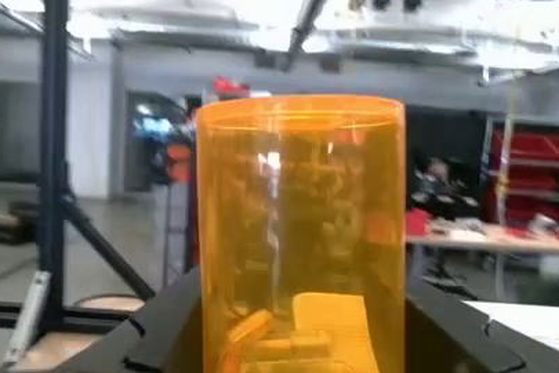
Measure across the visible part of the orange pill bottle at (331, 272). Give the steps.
True size ≈ 3.8 cm
Edges: (200, 274), (405, 272)
Apparent size = √((405 - 200)² + (274 - 272)²) = 205 px
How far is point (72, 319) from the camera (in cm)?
80.2
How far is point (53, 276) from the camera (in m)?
0.768
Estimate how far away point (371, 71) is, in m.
4.456
